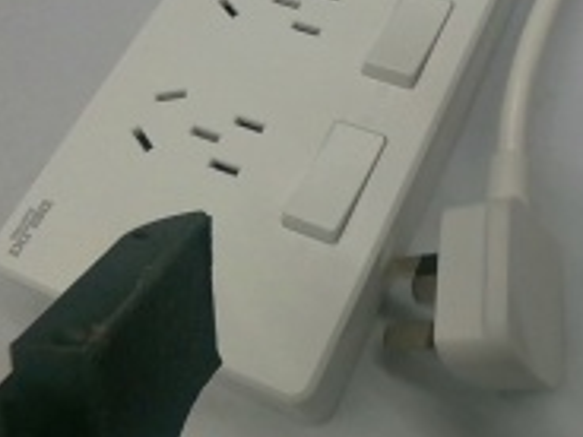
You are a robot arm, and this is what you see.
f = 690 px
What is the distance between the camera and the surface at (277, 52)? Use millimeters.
178 mm

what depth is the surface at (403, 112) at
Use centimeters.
16.2 cm

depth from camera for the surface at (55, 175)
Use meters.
0.176 m

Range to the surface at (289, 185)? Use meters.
0.161 m

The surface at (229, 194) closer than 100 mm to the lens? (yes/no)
no

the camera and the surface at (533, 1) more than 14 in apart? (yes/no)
no

